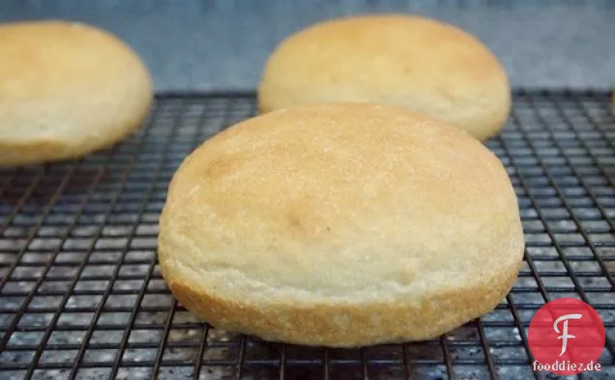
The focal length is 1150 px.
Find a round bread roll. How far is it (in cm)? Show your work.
Position in the image: (341, 228)
Edge pixels: (161, 228), (518, 225)
Span in the image = √((518 - 161)² + (228 - 225)²) = 357 px
Real span ≈ 10.2 cm
Distance = focal length · real span / span in the image = 1150 · 10.2 / 357 = 32.9 cm
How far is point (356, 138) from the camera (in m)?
0.356
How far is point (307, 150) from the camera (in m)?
0.350
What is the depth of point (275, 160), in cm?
34.7
